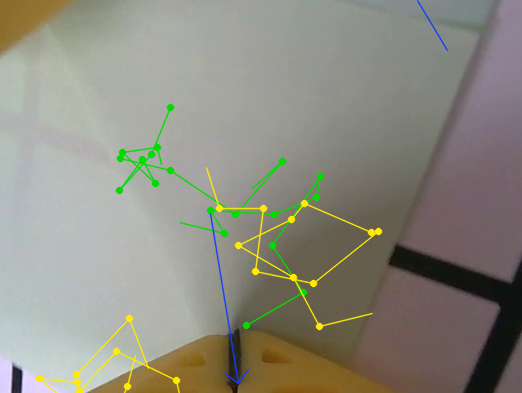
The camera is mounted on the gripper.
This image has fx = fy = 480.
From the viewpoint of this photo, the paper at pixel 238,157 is 8.7cm away.
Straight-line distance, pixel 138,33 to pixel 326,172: 4.4cm.
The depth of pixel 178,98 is 8.8cm.
